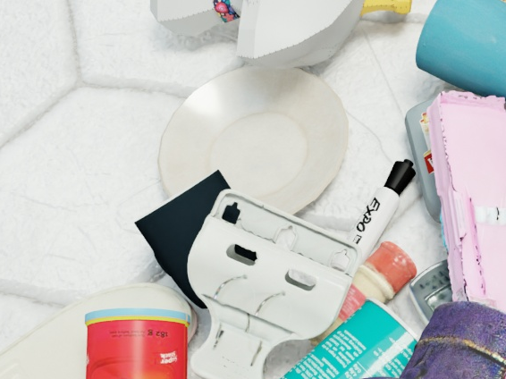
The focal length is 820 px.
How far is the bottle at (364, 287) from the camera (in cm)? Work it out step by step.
Endpoints: (405, 252), (313, 345)
Real span: about 11.1 cm
Span in pixels = sqrt((405 - 313)^2 + (345 - 252)^2) = 131 px
Distance = focal length * real span / span in pixels = 820 * 11.1 / 131 = 69.5 cm
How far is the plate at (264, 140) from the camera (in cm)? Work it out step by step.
Endpoints: (159, 143), (348, 142)
Real span: about 18.3 cm
Span in pixels = sqrt((348 - 159)^2 + (143 - 142)^2) = 189 px
Distance = focal length * real span / span in pixels = 820 * 18.3 / 189 = 79.4 cm
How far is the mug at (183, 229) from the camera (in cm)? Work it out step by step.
Endpoints: (148, 214), (206, 307)
Real span: about 9.7 cm
Span in pixels = sqrt((206 - 148)^2 + (307 - 214)^2) = 110 px
Distance = focal length * real span / span in pixels = 820 * 9.7 / 110 = 72.3 cm
